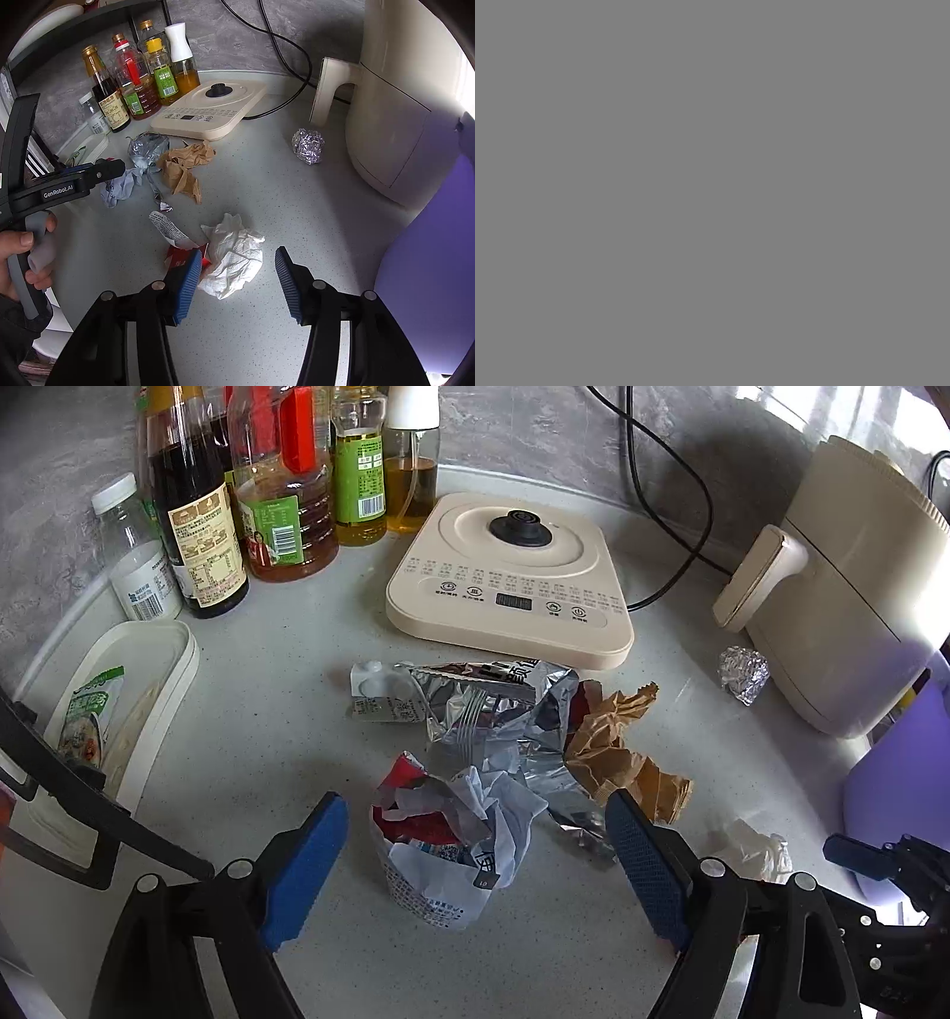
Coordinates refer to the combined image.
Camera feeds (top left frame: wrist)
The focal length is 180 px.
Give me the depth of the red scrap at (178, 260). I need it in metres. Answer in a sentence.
From the viewpoint of this photo, the red scrap at (178, 260) is 0.159 m away.

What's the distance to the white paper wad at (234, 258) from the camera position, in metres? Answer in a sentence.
The white paper wad at (234, 258) appears at a camera distance of 0.146 m.

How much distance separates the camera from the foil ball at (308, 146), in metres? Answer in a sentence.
Looking through the camera, the foil ball at (308, 146) is about 0.203 m away.

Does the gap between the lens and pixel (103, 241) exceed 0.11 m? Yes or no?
yes

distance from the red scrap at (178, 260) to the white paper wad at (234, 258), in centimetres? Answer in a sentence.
The red scrap at (178, 260) and the white paper wad at (234, 258) sit about 5.6 cm from each other.

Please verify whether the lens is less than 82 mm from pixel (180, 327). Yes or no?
no

